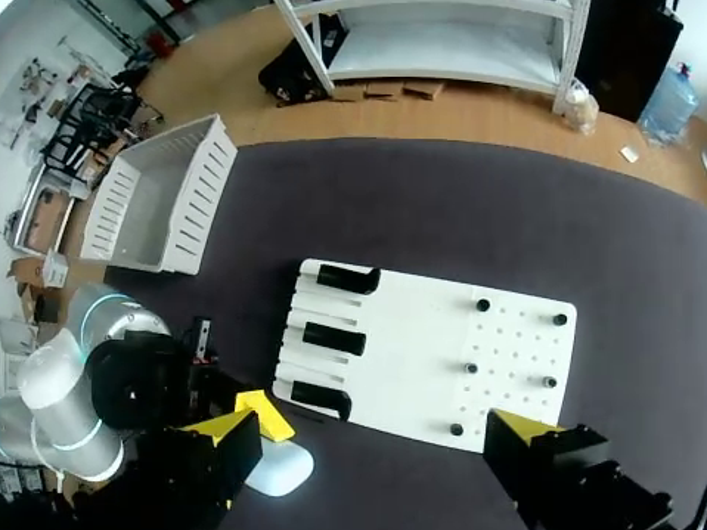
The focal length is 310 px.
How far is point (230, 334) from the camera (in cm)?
35.6
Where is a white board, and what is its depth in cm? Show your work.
Position in the image: (411, 389)
Endpoints: (410, 437), (439, 280)
Span in pixels = √((439 - 410)² + (437 - 280)²) = 160 px
Actual span ≈ 15.7 cm
Distance from the camera = focal length · actual span / span in pixels = 310 · 15.7 / 160 = 30.4 cm
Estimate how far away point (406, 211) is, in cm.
33.4
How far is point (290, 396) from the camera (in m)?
0.318
